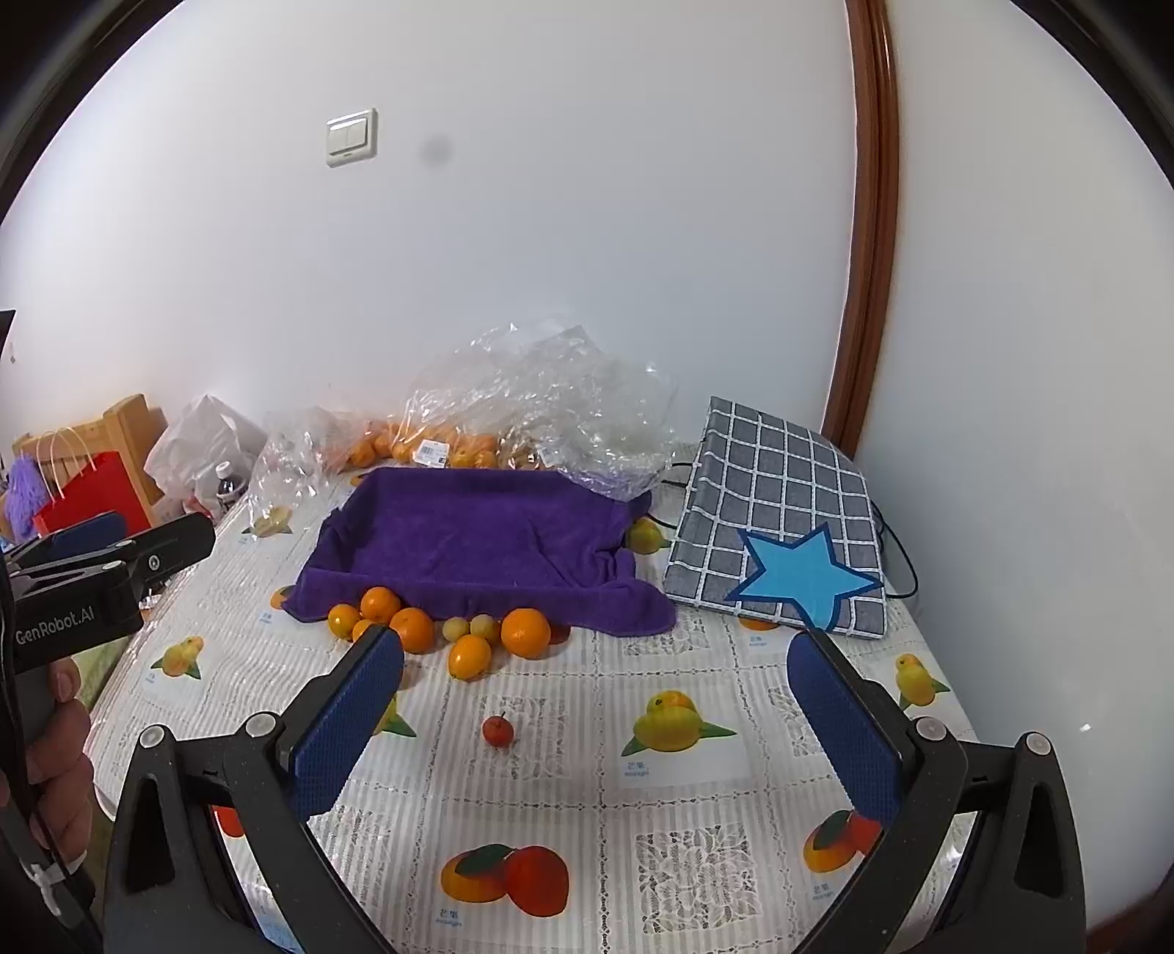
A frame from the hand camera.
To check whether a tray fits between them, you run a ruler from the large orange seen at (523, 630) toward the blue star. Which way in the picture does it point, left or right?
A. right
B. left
A

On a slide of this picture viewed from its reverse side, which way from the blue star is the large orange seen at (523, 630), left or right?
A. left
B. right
B

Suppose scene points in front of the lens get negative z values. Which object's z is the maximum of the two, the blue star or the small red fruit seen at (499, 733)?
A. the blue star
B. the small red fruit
B

